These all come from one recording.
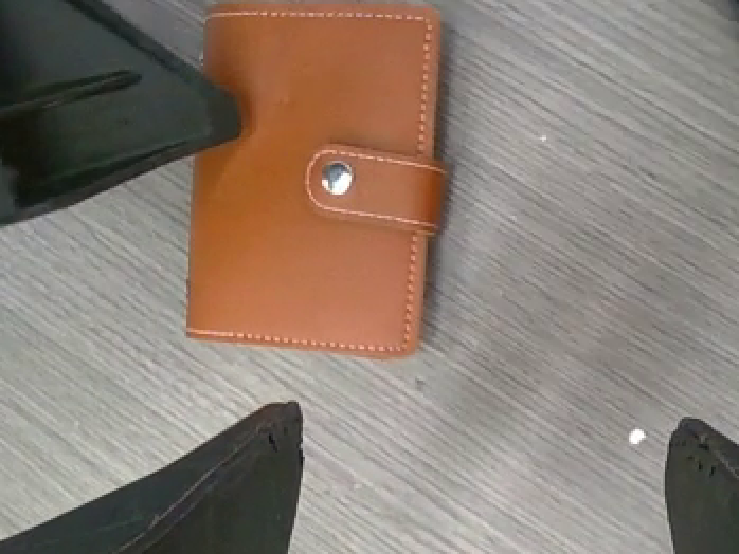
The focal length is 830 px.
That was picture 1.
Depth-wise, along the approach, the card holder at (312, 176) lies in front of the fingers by 10.9 centimeters.
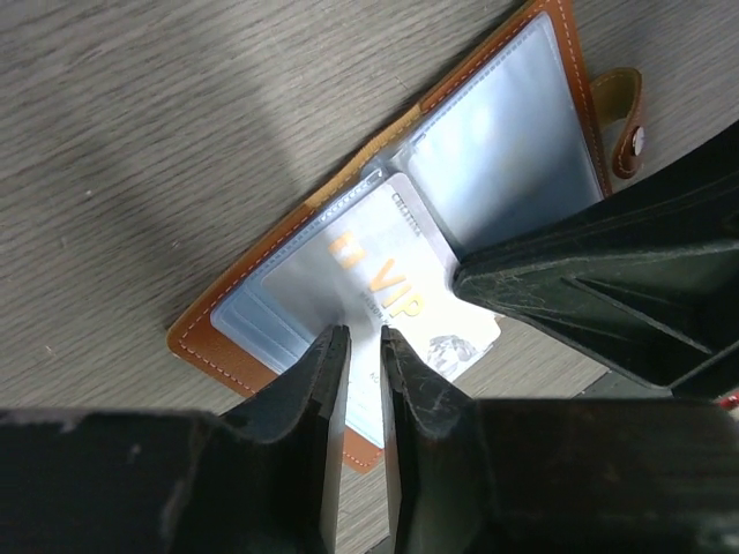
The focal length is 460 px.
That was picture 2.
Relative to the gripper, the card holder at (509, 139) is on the right.
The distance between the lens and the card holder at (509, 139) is 14.4 centimeters.
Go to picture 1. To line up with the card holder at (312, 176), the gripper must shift left.
